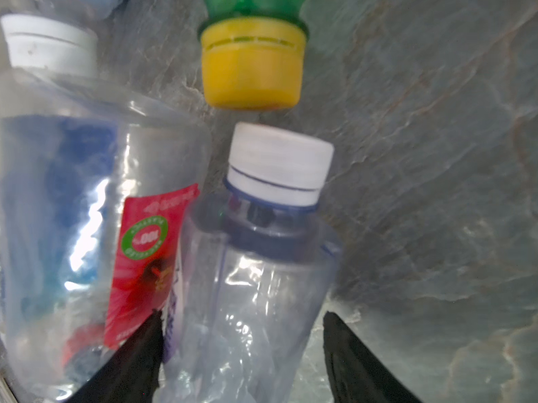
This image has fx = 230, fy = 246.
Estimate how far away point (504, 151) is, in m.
0.075
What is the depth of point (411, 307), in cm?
9.5
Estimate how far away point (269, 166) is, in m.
0.063
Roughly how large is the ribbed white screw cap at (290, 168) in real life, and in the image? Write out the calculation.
Actual span ≈ 3.0 cm
Opposite edges: (230, 153), (325, 178)
Span in pixels = √((325 - 230)² + (178 - 153)²) = 98 px
